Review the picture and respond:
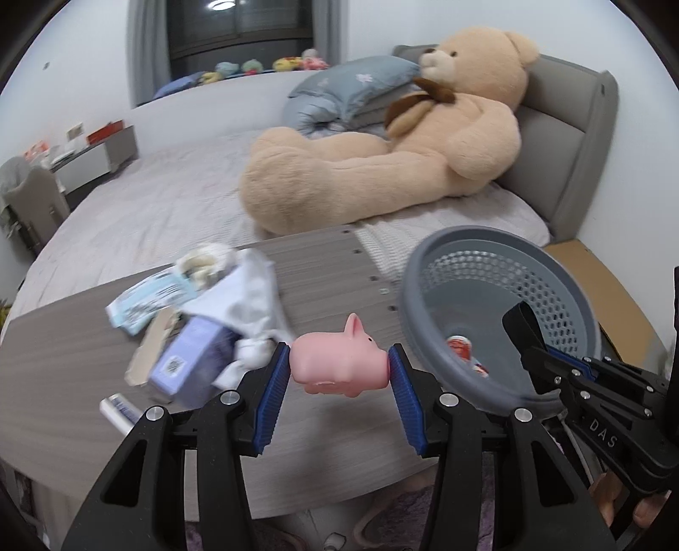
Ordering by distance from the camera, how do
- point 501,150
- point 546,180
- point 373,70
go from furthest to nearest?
point 373,70 > point 546,180 > point 501,150

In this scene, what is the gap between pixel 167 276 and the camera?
0.250 metres

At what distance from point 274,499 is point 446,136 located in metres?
0.799

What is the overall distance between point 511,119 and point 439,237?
0.530 meters

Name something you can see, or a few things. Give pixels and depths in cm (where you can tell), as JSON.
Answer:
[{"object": "bed", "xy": [161, 204], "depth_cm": 66.3}, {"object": "large teddy bear", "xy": [402, 140], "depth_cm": 70.0}, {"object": "pink pig toy", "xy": [340, 365], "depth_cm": 10.6}, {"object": "table", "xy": [77, 382]}, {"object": "basket", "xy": [428, 339], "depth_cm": 20.4}]

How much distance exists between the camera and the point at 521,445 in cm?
5.0

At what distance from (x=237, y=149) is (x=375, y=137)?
0.692m

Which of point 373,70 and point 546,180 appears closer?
point 546,180

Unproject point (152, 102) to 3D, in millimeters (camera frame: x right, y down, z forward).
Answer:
(-1201, -1164, 1022)

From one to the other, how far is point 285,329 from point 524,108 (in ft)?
3.383

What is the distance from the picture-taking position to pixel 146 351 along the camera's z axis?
0.171 meters

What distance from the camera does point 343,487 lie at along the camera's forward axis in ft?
0.460

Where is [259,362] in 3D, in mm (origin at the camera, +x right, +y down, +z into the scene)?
(-64, 62, 193)

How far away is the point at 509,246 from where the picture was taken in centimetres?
32.0

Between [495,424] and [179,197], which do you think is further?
[179,197]

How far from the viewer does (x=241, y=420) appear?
0.069 meters

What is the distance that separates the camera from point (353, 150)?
0.707 metres

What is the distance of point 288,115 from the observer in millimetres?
1024
